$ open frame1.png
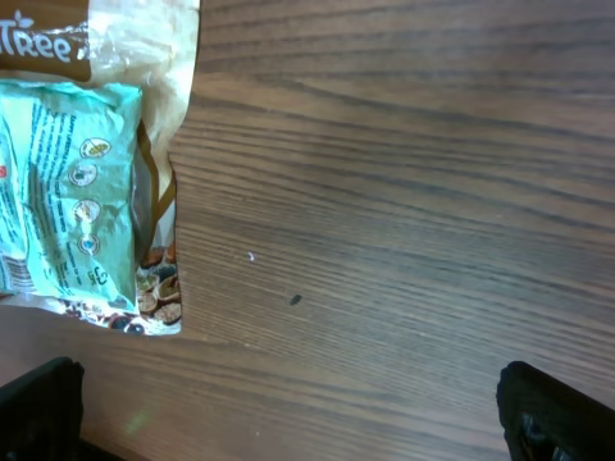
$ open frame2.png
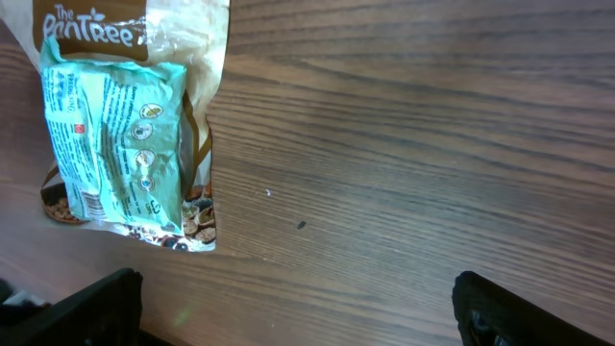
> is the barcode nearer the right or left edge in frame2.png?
Left.
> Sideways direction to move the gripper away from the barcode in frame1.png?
Right.
